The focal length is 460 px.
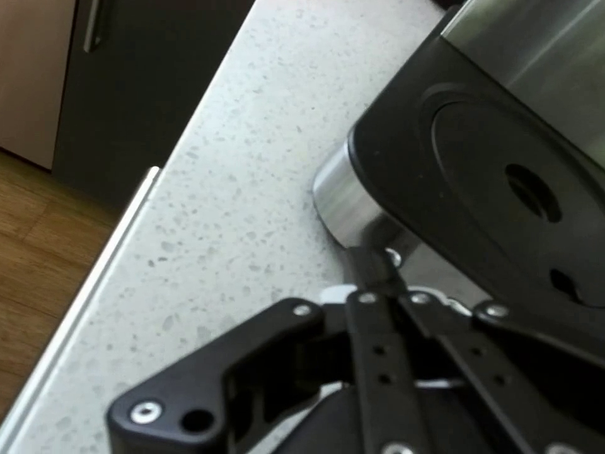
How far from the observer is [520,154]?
0.247 metres

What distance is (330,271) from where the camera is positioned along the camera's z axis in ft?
0.592

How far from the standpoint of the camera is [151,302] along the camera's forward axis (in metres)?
0.137

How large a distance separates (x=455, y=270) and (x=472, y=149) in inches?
3.16

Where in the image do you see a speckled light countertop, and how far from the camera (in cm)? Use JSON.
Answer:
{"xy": [227, 207], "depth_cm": 17.3}

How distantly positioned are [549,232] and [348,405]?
16.6 cm

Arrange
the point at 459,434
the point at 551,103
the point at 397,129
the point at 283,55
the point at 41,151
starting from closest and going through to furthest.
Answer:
the point at 459,434
the point at 397,129
the point at 283,55
the point at 551,103
the point at 41,151

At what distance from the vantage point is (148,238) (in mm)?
149

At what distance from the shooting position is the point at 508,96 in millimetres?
281

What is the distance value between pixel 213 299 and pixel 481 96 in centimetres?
19.6

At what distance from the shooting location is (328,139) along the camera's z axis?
9.08 inches

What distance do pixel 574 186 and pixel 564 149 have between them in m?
0.030

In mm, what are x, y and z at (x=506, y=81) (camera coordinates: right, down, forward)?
(121, -87, 282)

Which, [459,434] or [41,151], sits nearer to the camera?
[459,434]

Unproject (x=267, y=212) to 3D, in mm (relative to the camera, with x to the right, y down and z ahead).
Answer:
(-14, -6, 182)

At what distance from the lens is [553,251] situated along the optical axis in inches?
8.10

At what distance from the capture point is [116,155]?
974 mm

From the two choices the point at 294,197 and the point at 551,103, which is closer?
the point at 294,197
